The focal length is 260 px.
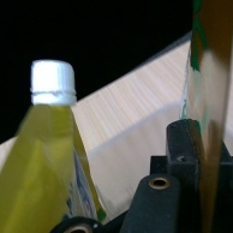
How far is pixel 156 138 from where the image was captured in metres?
0.25

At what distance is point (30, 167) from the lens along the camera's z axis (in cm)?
10.1

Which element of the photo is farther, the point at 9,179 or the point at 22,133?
the point at 22,133

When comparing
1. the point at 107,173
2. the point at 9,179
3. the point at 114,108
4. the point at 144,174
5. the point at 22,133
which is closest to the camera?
the point at 9,179

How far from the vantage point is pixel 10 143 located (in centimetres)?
40.0

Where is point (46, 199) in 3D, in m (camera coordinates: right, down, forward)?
(-0.021, 0.026, 0.086)

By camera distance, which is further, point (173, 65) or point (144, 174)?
point (173, 65)

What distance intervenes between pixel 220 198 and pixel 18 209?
6.4cm

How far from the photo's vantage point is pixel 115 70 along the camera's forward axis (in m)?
0.95

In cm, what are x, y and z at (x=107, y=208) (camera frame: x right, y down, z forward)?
(-0.8, 9.6, 27.6)

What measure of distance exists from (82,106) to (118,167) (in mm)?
172

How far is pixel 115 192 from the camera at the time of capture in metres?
0.27

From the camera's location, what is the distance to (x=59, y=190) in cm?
9.2

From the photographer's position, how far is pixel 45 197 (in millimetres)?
89

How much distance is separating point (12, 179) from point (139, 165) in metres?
0.19

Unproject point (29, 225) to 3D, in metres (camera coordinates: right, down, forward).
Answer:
(-0.023, 0.030, 0.076)

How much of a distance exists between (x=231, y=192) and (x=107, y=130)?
0.30 meters

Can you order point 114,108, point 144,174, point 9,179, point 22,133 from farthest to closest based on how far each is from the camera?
point 114,108 → point 144,174 → point 22,133 → point 9,179

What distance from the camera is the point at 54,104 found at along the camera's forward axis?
12.9cm

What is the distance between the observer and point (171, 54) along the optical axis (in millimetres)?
418

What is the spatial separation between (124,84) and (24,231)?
0.34m

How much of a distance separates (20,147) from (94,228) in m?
0.05

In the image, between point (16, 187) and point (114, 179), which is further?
point (114, 179)
